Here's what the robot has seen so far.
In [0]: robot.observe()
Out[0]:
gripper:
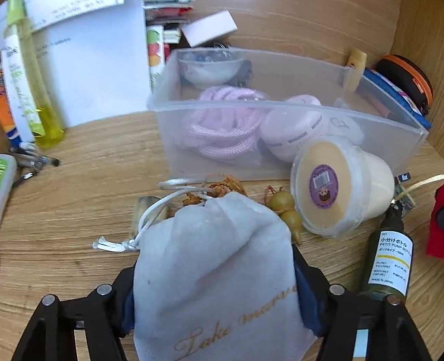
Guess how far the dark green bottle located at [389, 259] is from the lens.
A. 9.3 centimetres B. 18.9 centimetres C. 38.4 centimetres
A
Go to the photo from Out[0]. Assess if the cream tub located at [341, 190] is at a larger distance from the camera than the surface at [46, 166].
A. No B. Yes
A
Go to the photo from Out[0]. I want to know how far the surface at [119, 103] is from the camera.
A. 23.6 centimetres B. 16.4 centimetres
A
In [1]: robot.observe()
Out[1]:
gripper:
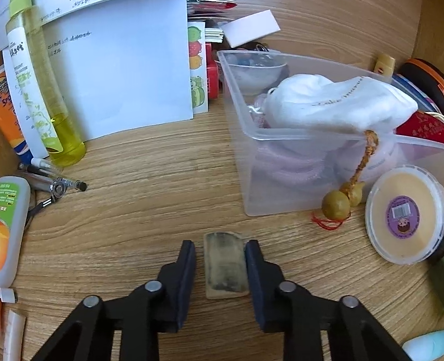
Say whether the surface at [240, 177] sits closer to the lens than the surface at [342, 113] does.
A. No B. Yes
A
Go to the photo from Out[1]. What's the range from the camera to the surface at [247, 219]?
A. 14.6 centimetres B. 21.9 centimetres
A
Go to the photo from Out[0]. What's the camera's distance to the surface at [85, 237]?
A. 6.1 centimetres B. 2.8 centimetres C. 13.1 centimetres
C
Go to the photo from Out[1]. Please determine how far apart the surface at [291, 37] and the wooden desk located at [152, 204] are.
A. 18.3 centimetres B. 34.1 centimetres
B
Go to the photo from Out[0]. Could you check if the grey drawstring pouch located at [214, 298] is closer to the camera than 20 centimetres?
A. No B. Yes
B
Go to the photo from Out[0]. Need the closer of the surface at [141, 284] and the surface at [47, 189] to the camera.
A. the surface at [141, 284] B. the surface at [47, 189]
A
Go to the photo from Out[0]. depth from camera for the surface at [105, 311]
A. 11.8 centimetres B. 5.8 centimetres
B
